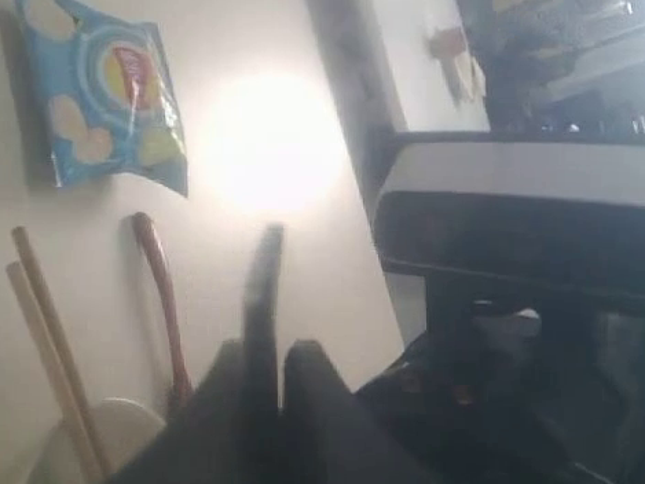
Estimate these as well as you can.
Input: How far does the spot at pixel [347, 285] lie from the point of view of this shot?
A) 1.527 meters
B) 0.800 meters
Output: B)
Input: Tell me the distance from the camera to the spot at pixel [587, 39].
A) 1.750 meters
B) 3.142 meters
C) 0.974 meters
D) 0.543 meters
Output: B)
Input: please estimate depth for the spot at pixel [13, 437]
A) 0.166 meters
B) 0.634 meters
C) 0.324 meters
Output: C)
